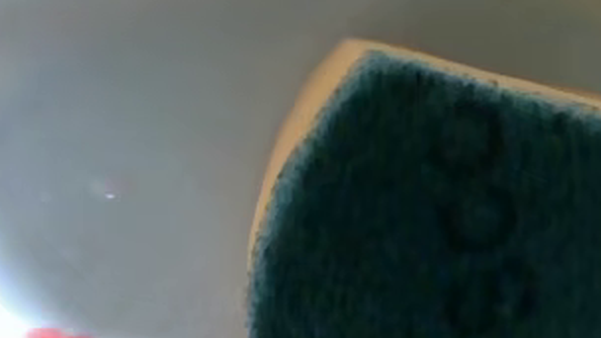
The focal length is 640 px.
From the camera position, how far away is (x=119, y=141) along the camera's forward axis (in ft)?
0.305

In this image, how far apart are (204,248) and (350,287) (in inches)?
1.30

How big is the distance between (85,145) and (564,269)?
64 millimetres

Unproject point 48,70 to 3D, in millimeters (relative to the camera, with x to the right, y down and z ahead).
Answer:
(-31, -12, 89)

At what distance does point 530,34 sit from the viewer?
0.096 meters

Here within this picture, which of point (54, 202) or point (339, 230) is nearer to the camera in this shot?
point (339, 230)

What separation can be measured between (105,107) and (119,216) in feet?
0.050

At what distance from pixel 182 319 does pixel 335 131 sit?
0.048 metres

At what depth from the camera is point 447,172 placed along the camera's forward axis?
0.226 feet

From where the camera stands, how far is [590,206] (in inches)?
2.72

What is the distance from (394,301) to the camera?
0.241ft

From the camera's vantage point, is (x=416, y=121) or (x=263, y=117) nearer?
(x=416, y=121)

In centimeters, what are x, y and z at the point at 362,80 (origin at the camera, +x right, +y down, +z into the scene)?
(0.7, -0.9, 6.7)

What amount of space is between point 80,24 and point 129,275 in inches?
1.39

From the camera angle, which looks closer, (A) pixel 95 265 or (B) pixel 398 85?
(B) pixel 398 85

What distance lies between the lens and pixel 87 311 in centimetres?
10.0

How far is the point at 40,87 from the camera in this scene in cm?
9.0

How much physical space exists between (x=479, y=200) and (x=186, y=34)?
0.046 metres

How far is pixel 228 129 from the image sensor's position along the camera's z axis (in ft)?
0.316

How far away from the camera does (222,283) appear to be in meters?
0.101

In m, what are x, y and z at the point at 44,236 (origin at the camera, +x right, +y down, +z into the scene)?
(-0.034, 0.009, 0.096)
